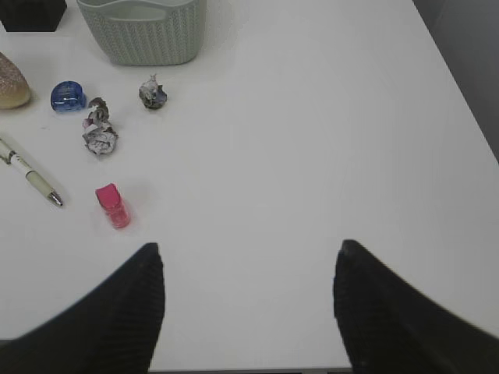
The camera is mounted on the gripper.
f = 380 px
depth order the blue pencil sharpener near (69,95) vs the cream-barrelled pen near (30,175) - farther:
the blue pencil sharpener
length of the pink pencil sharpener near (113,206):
4 cm
